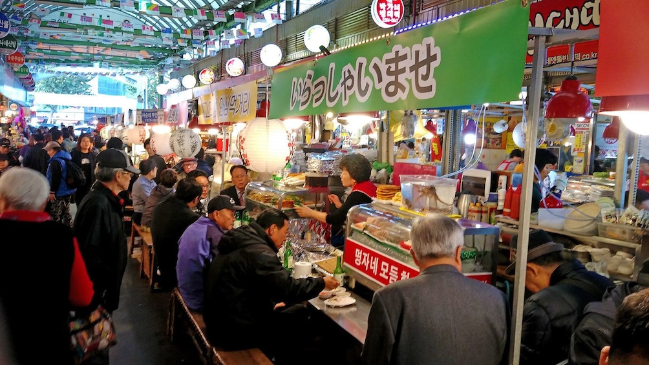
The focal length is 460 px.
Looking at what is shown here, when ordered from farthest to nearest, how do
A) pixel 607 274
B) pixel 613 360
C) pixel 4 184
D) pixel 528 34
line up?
pixel 607 274 → pixel 4 184 → pixel 528 34 → pixel 613 360

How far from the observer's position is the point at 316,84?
449 cm

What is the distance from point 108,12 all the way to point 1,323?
26501 mm

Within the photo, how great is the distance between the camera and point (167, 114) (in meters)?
11.0

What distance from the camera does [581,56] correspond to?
5.82m

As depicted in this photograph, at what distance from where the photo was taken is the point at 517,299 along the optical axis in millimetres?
2475

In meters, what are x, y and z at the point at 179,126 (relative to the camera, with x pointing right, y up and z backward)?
(-3.47, 1.34, -10.88)

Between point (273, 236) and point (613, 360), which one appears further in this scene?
point (273, 236)

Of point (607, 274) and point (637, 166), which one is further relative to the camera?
point (637, 166)

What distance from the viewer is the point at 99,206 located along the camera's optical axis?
3854mm

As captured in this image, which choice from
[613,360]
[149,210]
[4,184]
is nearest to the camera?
[613,360]

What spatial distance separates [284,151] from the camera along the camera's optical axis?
530cm

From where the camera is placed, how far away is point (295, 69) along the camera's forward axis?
5.04 m

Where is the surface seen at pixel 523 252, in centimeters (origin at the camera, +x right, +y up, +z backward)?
(107, -37, -244)

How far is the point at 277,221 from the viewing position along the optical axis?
3.99 meters

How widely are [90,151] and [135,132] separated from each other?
3.05 meters

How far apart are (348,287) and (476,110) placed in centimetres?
420

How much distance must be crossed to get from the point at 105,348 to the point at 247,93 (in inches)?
162

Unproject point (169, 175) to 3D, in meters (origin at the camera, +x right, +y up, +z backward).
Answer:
(-2.46, 0.11, -7.20)

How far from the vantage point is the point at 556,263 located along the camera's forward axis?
3072 mm

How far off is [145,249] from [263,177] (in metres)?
2.29

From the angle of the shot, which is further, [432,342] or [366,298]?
[366,298]

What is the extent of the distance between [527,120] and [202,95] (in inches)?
289
